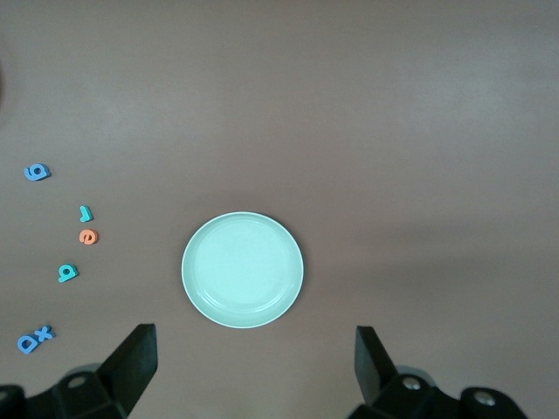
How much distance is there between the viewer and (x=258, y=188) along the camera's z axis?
557 mm

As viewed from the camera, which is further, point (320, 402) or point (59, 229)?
point (320, 402)

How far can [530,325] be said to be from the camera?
603mm

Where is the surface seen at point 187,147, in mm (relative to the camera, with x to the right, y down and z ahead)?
(-152, -101, 544)

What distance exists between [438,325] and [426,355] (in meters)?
0.06

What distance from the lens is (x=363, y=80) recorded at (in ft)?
1.75

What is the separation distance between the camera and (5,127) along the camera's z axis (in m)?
0.53

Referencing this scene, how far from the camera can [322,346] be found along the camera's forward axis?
0.60 m

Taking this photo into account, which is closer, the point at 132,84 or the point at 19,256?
the point at 132,84

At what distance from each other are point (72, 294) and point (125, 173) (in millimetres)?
234

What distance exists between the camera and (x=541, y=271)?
0.59 m

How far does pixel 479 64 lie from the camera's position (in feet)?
1.75

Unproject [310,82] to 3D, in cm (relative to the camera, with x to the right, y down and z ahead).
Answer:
(4.6, -20.3, 53.3)

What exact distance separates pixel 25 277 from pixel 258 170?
1.437 feet

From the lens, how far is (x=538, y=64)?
21.10 inches

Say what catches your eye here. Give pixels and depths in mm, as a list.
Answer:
- green plate [243,269]: 572 mm

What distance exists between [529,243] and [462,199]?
14.7 centimetres

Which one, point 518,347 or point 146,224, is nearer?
point 146,224
